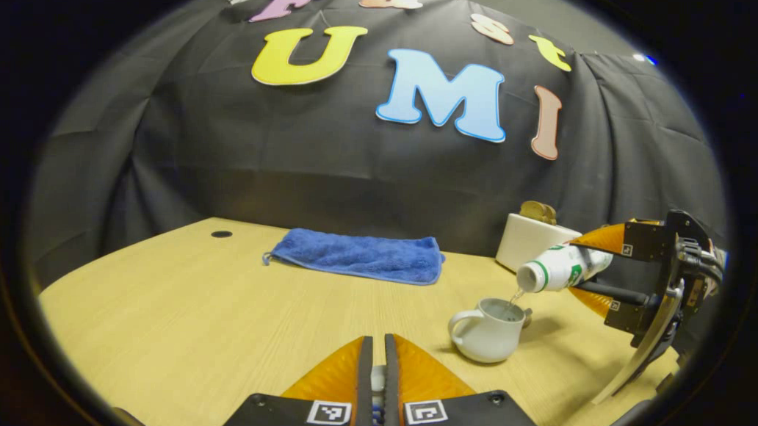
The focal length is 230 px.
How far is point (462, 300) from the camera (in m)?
0.399
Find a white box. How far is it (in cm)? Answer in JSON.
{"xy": [532, 242], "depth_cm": 52.5}
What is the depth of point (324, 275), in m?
0.423
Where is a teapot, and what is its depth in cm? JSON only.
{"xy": [488, 329], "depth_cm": 22.7}
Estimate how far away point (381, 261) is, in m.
0.476
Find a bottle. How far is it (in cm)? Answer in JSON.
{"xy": [560, 268], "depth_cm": 21.4}
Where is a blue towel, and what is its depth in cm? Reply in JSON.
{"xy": [359, 257], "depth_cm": 48.2}
